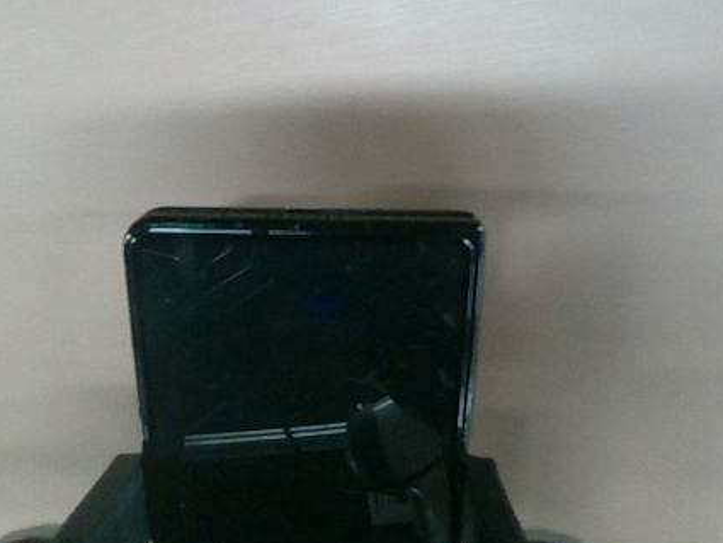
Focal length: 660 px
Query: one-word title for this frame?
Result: Phone
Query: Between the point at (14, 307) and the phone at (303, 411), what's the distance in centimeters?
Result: 10.1
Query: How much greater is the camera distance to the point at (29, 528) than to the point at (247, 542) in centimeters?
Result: 5.5
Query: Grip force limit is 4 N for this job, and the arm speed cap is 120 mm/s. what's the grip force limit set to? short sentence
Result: The grip force limit is 4 N.
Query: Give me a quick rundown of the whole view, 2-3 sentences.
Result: A glossy black slab with rounded corners, probably a phone, stands at the bottom center against a plain pale beige surface. Dark gripper parts show on either side of it at the bottom edge. The image is a bit blurry, with soft shadows on the surface and reflections on the slab.
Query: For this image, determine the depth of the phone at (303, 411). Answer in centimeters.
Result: 13.9
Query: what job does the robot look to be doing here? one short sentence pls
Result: It seems to be gripping or lining up on a dark, glossy object between its jaws.
